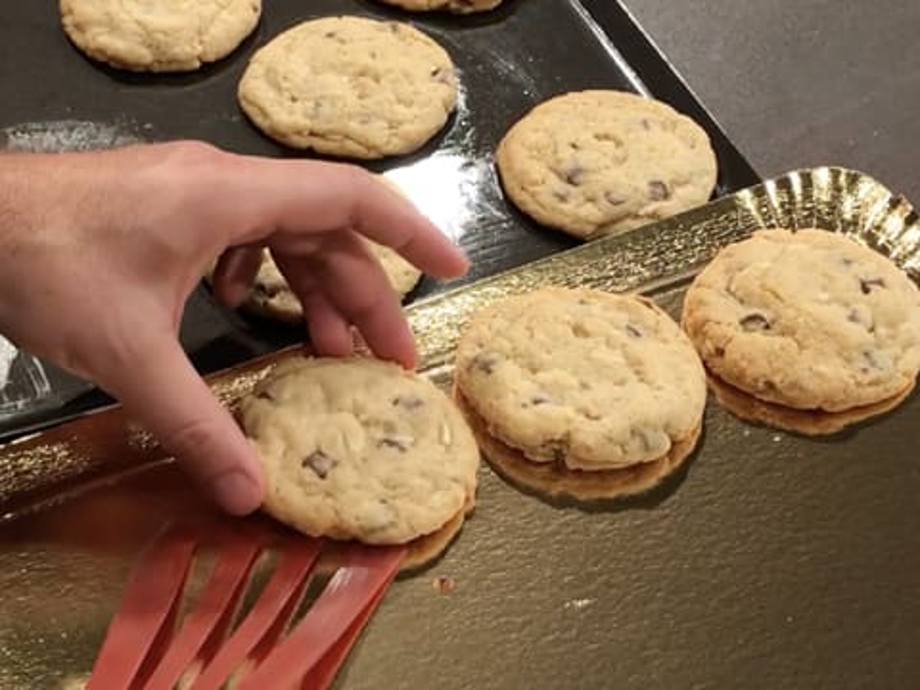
1. Is the width of the cookie at pixel 581,390 above 20 centimetres? (yes/no)
No.
2. How far back from the lens is the cookie at pixel 581,390 (centimeters)? Tell me briefly.
Close to 61.2 centimetres.
